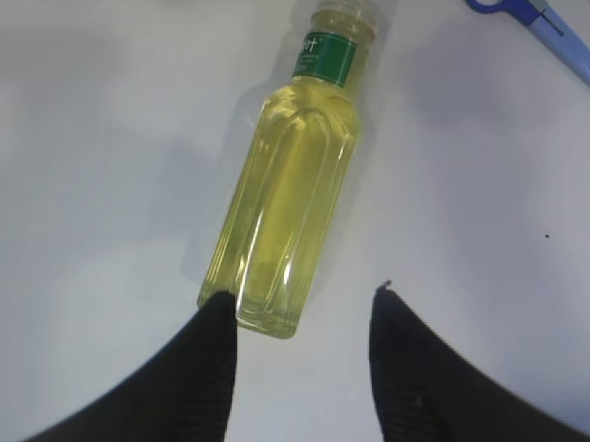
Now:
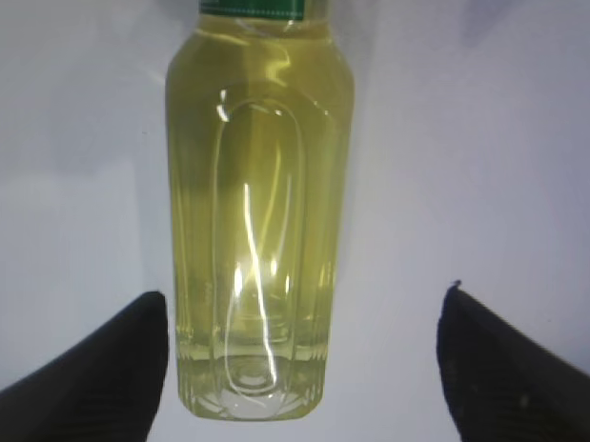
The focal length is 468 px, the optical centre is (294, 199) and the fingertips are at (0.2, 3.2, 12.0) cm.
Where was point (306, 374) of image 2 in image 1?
[289, 306]
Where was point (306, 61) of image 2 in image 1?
[340, 105]
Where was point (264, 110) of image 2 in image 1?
[314, 119]
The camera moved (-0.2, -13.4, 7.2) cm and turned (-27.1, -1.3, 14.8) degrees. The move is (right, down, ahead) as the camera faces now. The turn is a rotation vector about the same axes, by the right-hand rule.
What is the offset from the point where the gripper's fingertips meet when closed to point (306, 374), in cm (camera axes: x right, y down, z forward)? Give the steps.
Same point in image 1: (289, 306)
Lens distortion: small
With the camera's turn undone = (289, 306) rotated by (27.1, 1.3, -14.8) degrees = (298, 79)
Parallax in y = 79 − 374 = -295 px
Pixels from centre = 79 − 199 = -120 px
Depth = (focal length × move down − pixels from centre × move ahead) / parallax = (468 × (-13.4) − (-120) × 7.2) / (-295) = (-6271.2 − (-864)) / (-295) = -5407.2 / (-295) = 18.3 cm
Right of the camera = (x − centre x) × depth / focal length = (306 − 294) × 18.3 / 468 = 0.5 cm
Down from the camera = (y − centre y) × depth / focal length = (374 − 199) × 18.3 / 468 = 6.8 cm
From the fingertips = (right, down, depth) − fingertips = (0.5, 6.8, 18.3) − (0.2, 3.2, 12.0) = (0.3, 3.6, 6.3) cm
Between the fingers? no
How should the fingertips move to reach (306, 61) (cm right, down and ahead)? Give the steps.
Same point in image 1: (340, 105)
Lens distortion: small
With the camera's turn undone = (340, 105) rotated by (27.1, 1.3, -14.8) degrees = (298, -184)
Parallax in y = -184 − 61 = -245 px
Pixels from centre = -184 − 199 = -383 px
Depth = (focal length × move down − pixels from centre × move ahead) / parallax = (468 × (-13.4) − (-383) × 7.2) / (-245) = (-6271.2 − (-2757.6)) / (-245) = -3513.6 / (-245) = 14.3 cm
Right of the camera = (x − centre x) × depth / focal length = (306 − 294) × 14.3 / 468 = 0.4 cm
Down from the camera = (y − centre y) × depth / focal length = (61 − 199) × 14.3 / 468 = -4.2 cm
From the fingertips = (right, down, depth) − fingertips = (0.4, -4.2, 14.3) − (0.2, 3.2, 12.0) = (0.2, -7.4, 2.3) cm
Between the fingers? no
